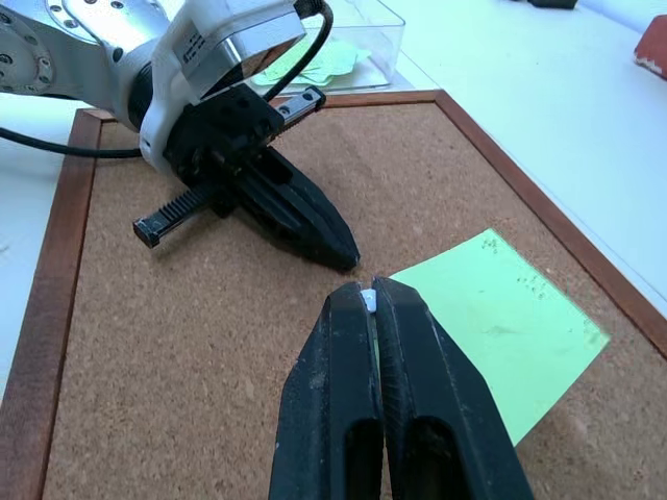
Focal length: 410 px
i need the depth for the green note at (499, 324)
Measure in m.
About 0.177 metres.
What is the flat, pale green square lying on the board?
A paper note
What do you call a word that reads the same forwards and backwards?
A palindrome
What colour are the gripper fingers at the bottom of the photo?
Black
What is the distance between the green note at (499, 324) and the point at (163, 126), measured point to point in m?
About 0.175 metres.
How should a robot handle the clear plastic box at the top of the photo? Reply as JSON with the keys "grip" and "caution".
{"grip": "hold it gently by one side wall", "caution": "keep it level so the contents don't spill"}
Tell me how far into the scene the point at (563, 281) sits, measured from the camera. Measure in m.
About 0.221 metres.
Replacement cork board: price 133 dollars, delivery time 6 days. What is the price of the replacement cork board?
133 dollars
How far does the point at (548, 426) lie from the point of view of this shot in m?
About 0.164 metres.
